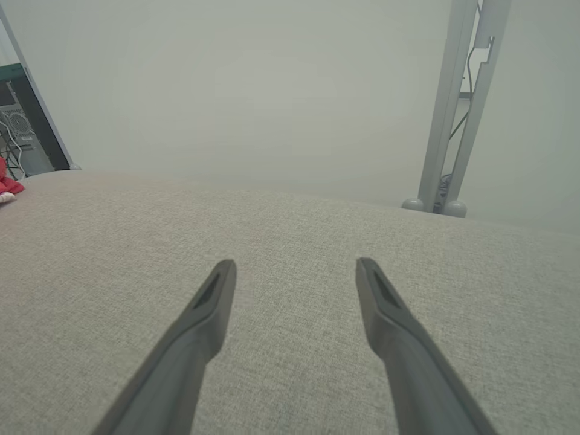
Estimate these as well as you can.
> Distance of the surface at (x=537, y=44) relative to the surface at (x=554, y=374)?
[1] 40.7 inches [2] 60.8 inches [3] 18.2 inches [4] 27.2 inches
3
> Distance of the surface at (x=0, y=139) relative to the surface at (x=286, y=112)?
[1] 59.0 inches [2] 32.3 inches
1
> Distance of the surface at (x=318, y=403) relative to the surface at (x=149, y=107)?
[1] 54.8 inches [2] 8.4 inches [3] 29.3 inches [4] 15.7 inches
3
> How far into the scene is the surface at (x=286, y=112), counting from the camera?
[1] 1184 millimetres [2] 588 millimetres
2
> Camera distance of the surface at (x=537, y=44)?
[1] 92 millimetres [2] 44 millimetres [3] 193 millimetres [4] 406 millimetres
4
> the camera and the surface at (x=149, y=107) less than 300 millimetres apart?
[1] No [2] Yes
1
